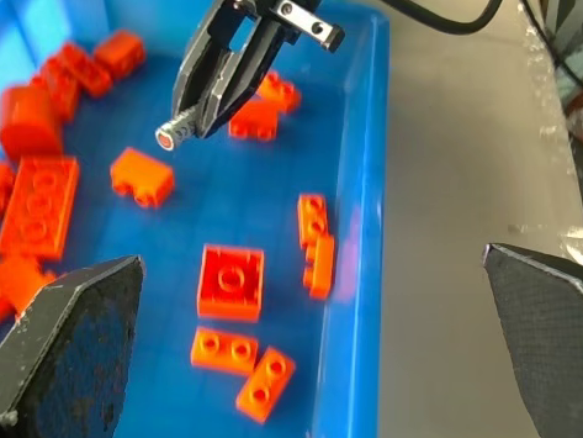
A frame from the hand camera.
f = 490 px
The camera sees the surface at (47, 40) at a depth of 31.4 cm.
Ranking the surface at (240, 407) and the surface at (338, 103) by depth, the farther comes out as the surface at (338, 103).
From where the picture was taken, the surface at (497, 206) is about 30.5 cm away.
From the surface at (560, 232) to the surface at (338, 103) it is 16.0 cm.
